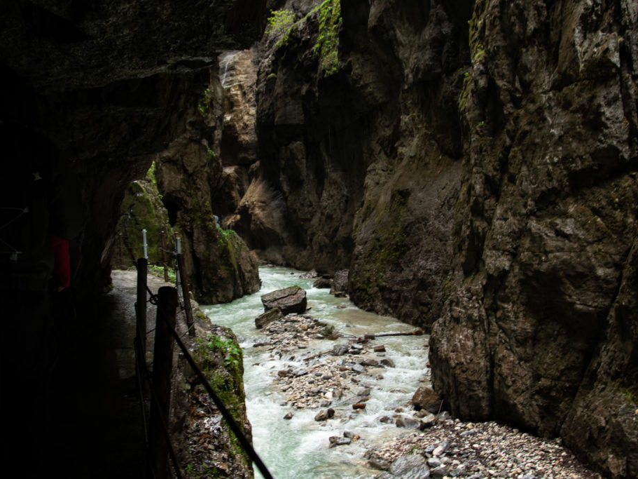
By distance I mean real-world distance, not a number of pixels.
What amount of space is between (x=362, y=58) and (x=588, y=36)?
16.0 meters

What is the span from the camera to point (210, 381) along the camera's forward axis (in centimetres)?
507

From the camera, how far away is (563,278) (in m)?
5.83

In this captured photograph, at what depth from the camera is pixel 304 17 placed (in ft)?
93.3

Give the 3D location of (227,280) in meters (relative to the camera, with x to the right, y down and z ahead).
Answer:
(-3.77, 1.67, 19.43)

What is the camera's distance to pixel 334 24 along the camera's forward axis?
2402cm

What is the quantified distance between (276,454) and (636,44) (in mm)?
6861

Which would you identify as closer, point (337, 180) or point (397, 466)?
point (397, 466)

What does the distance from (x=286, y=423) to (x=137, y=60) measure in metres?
5.93

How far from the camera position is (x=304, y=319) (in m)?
14.9

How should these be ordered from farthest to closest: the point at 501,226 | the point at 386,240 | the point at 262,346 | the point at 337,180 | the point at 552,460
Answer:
the point at 337,180 → the point at 386,240 → the point at 262,346 → the point at 501,226 → the point at 552,460

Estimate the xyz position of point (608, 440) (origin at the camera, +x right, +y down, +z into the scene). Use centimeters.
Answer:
(293, 203, 486)

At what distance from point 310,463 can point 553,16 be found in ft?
23.0

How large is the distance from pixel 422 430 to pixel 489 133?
4.82m

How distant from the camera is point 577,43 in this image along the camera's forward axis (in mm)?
5922

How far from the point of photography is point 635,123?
5330 mm

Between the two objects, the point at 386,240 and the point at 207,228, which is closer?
the point at 386,240

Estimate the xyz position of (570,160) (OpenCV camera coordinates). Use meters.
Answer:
(3.10, -0.98, 5.92)

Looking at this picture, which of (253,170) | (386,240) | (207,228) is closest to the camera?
(386,240)

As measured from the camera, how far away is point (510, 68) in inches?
295

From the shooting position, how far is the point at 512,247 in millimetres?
6684

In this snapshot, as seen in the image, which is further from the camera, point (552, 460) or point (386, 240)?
point (386, 240)

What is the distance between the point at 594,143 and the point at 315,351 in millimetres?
7852
